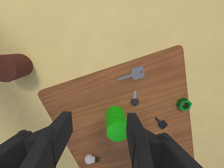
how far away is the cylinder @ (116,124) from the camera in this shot 19.5 centimeters.
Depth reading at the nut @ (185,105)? 25.8 centimeters.
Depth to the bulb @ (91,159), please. 26.7 centimeters.
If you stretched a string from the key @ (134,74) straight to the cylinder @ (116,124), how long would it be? 10.2 centimeters.
